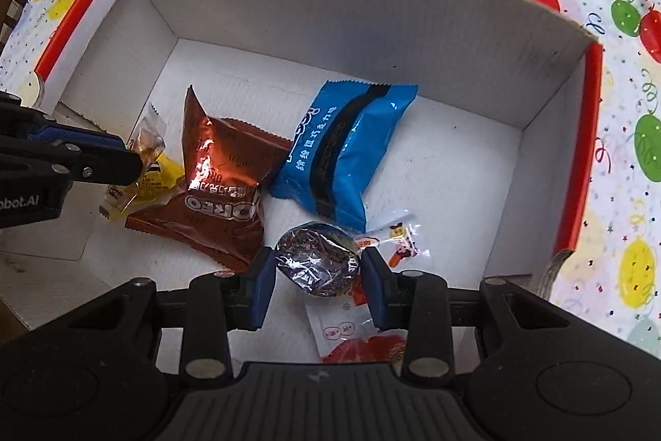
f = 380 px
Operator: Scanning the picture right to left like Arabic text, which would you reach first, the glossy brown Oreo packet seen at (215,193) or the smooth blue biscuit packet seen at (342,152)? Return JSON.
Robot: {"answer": "the smooth blue biscuit packet"}
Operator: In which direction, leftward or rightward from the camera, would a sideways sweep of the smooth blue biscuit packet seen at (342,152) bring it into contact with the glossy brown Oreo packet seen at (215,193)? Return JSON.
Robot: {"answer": "leftward"}
